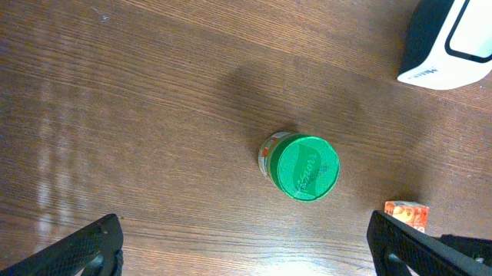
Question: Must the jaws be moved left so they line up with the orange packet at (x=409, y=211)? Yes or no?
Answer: no

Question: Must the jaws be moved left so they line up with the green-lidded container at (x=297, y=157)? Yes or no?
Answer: no

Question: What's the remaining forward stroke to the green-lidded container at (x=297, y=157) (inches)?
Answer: Close to 5.4in.

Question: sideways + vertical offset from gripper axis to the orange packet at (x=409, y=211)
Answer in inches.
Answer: Go 8.9in to the right and 6.7in down.

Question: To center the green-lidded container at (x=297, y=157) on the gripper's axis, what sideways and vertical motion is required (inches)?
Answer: It's 2.0in to the right and 2.0in down.

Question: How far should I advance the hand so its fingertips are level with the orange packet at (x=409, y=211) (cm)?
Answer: About 19.2cm along the axis.

